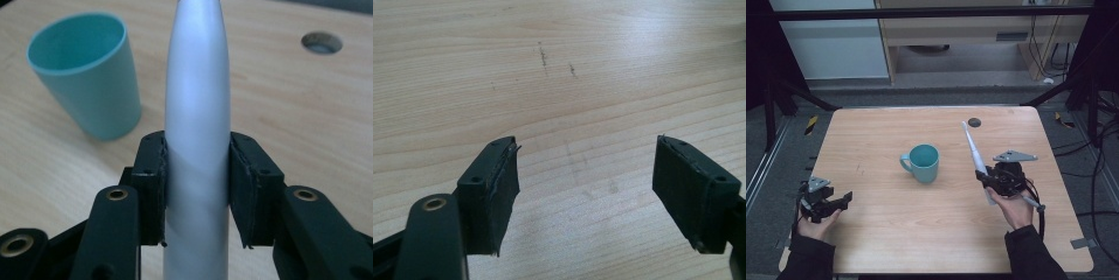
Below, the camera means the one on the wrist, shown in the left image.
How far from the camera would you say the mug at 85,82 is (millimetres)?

201 mm

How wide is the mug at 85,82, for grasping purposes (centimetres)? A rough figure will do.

8 cm

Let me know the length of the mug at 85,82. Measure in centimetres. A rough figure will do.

12 cm

